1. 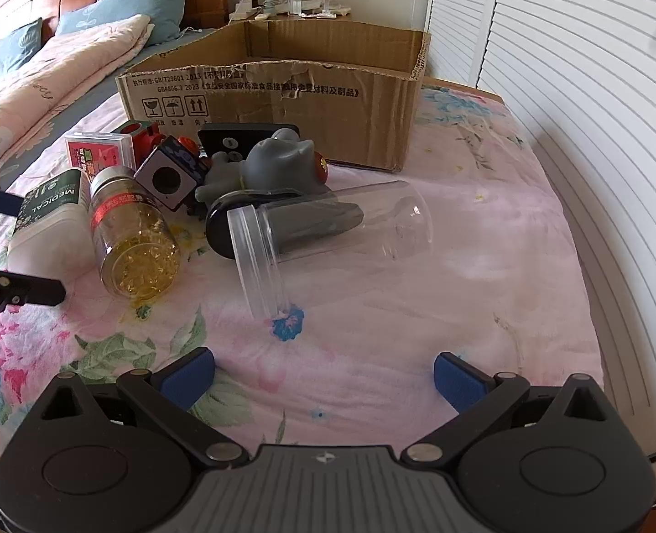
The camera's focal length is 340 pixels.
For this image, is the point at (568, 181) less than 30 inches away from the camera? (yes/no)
yes
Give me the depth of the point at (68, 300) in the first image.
About 6.5 inches from the camera.
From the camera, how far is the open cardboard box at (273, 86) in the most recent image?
The depth is 8.1 inches.
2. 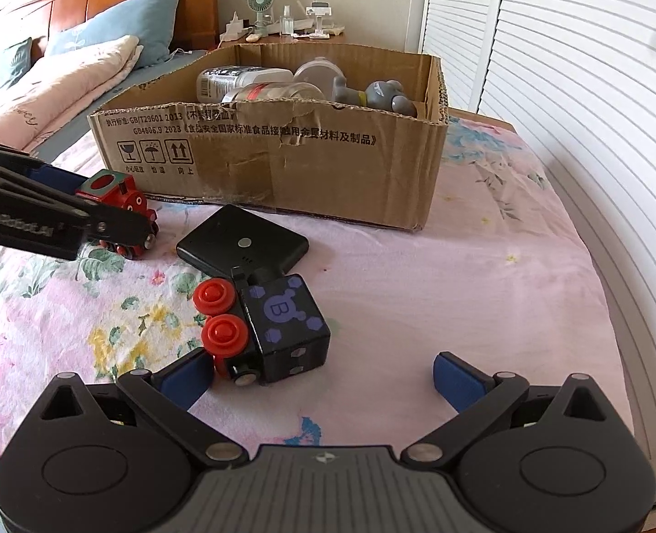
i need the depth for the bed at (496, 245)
Roughly 8.1 inches from the viewpoint.
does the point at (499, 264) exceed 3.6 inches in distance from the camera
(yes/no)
yes
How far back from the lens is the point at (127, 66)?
It's roughly 32.2 inches from the lens.
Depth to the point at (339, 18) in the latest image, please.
Roughly 45.3 inches from the viewpoint.
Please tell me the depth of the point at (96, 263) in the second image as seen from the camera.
About 7.5 inches from the camera.
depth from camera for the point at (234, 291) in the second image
About 5.6 inches from the camera.
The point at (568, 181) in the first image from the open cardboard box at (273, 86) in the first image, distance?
approx 16.0 inches
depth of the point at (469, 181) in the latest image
About 10.2 inches.
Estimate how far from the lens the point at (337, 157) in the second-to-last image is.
I'd estimate 9.5 inches.
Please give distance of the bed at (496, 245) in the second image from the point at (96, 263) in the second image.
Roughly 10.4 inches.
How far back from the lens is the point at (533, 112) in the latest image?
Approximately 17.7 inches.
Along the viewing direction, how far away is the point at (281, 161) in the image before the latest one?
I'd say 6.6 inches.
